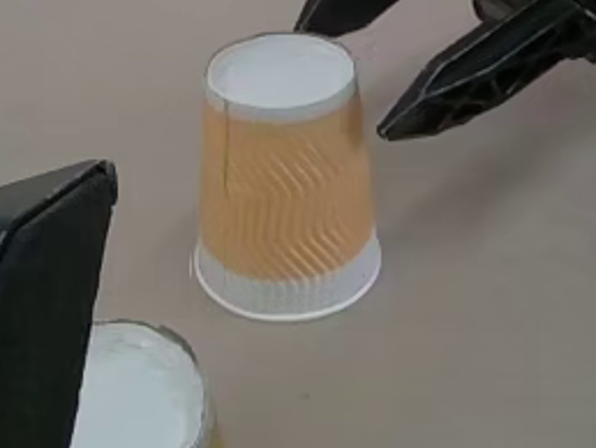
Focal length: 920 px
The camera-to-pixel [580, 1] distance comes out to 32cm.
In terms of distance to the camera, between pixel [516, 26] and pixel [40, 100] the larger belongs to pixel [40, 100].
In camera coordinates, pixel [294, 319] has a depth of 32cm.
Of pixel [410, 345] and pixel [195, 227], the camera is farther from pixel [195, 227].
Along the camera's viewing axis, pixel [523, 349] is 31cm out.
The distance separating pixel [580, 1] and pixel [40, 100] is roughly 26cm.
